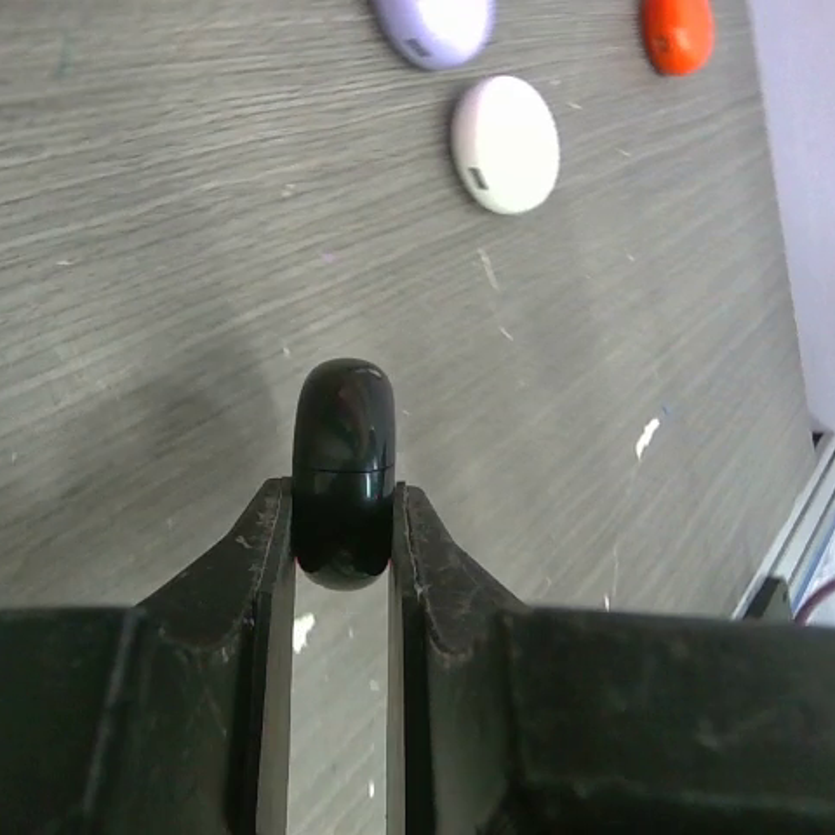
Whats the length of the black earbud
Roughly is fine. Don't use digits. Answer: Forty-five millimetres.
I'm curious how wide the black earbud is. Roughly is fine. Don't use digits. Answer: Nineteen millimetres.
